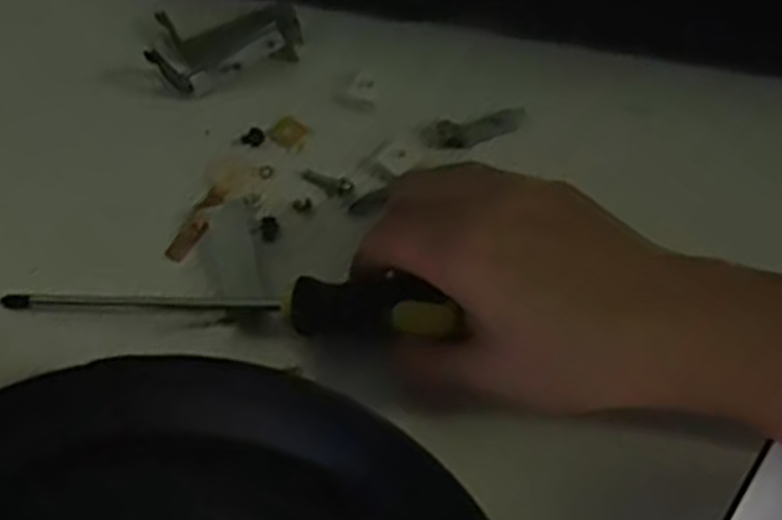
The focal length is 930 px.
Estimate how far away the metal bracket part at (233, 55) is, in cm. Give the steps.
Edge pixels: (143, 54), (303, 42)
Real size ≈ 7.3 cm
Apparent size = √((303 - 143)² + (54 - 42)²) = 160 px
Depth = focal length × real size / apparent size = 930 × 7.3 / 160 = 42.4 cm
